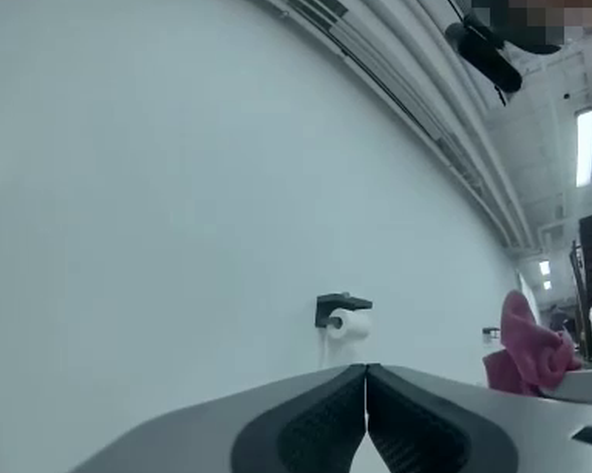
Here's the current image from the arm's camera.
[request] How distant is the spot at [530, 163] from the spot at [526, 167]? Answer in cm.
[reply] 9 cm
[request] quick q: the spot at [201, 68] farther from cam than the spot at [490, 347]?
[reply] no
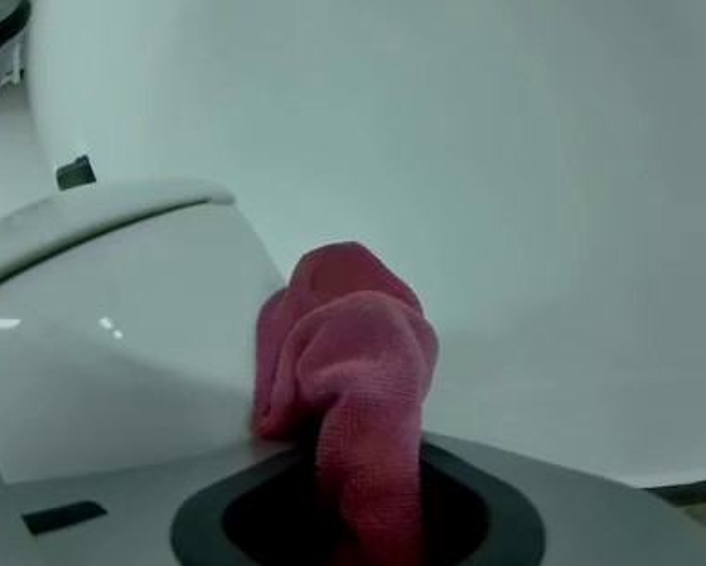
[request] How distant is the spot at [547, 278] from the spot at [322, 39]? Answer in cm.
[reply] 27 cm
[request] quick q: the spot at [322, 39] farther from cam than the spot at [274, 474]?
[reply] yes
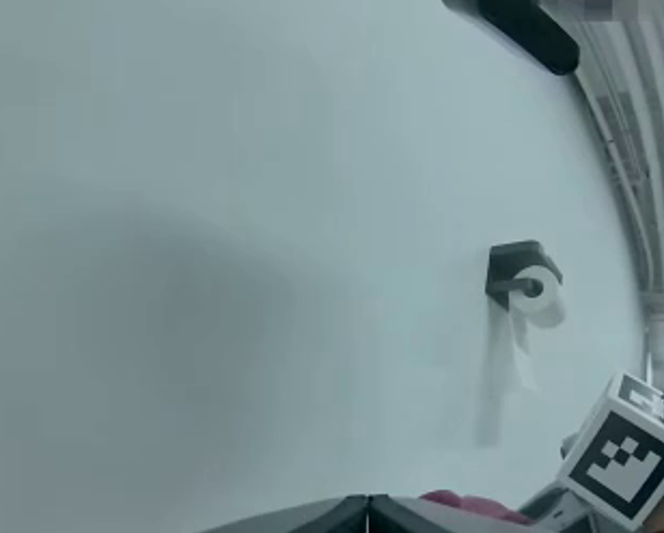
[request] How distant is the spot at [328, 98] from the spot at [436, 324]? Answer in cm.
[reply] 35 cm
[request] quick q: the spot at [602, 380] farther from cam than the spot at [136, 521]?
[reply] yes
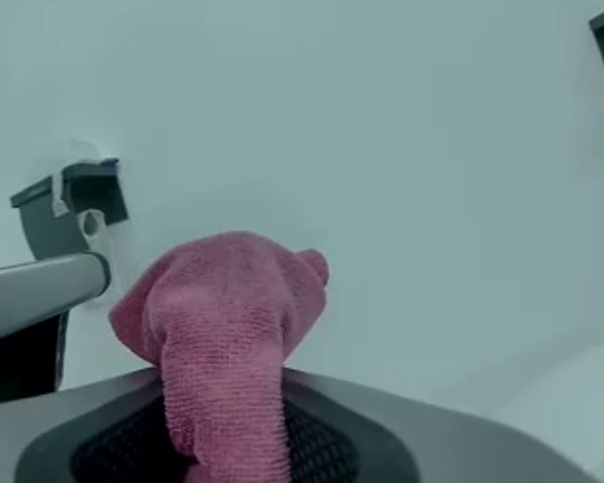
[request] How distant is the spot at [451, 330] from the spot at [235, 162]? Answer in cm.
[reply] 44 cm
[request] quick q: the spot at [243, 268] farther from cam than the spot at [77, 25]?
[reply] no
